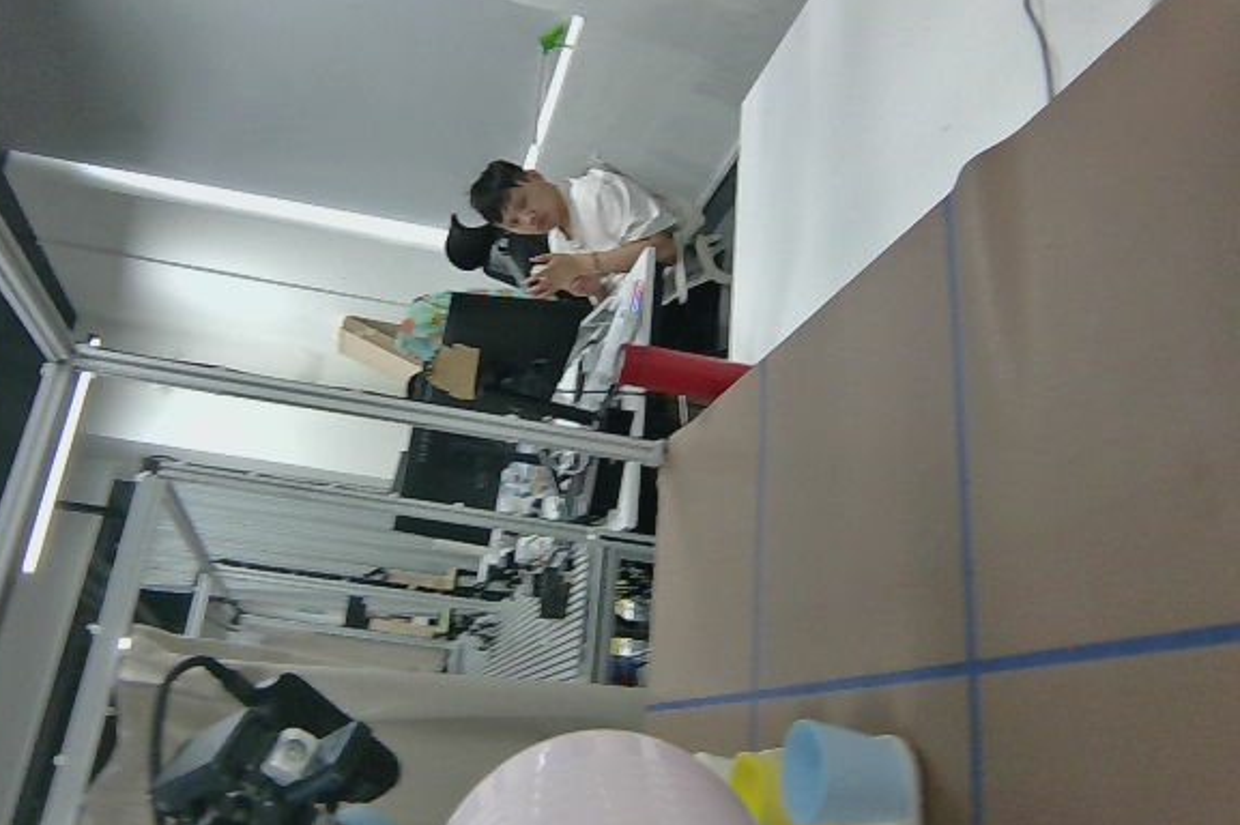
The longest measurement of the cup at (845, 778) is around 10cm.
